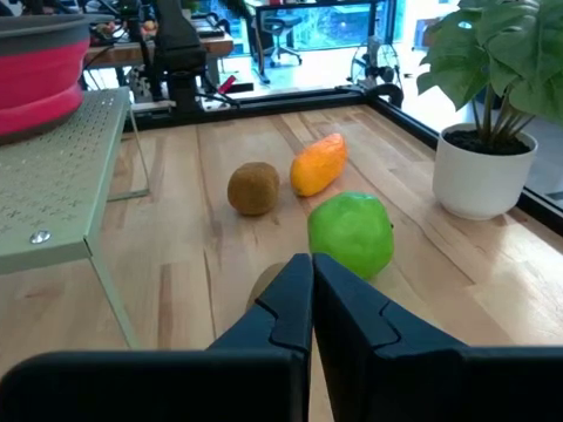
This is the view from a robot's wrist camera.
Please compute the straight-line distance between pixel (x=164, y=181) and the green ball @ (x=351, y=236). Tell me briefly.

Straight-line distance, pixel (x=164, y=181) to the green ball @ (x=351, y=236): 12.7 inches.

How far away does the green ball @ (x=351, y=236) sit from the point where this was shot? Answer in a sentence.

The estimated depth of the green ball @ (x=351, y=236) from the camera is 12.1 inches.

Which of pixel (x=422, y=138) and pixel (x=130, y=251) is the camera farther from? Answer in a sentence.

Of pixel (x=422, y=138) and pixel (x=130, y=251), the one with the larger depth is pixel (x=422, y=138).

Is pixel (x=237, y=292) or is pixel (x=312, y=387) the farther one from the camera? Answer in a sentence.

Of pixel (x=237, y=292) and pixel (x=312, y=387), the one farther from the camera is pixel (x=237, y=292).

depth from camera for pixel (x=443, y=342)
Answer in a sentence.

Relative to the camera, pixel (x=443, y=342) sits at a depth of 2.4 inches.

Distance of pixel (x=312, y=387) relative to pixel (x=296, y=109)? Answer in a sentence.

From pixel (x=296, y=109) to pixel (x=312, y=387) it is 23.6 inches.

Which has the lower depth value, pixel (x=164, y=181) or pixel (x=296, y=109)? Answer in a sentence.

Of the two, pixel (x=164, y=181) and pixel (x=296, y=109), the one nearest the camera is pixel (x=164, y=181).

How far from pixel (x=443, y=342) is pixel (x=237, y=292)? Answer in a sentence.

As the crow flies, pixel (x=237, y=292) to pixel (x=443, y=342) is 11.6 inches.

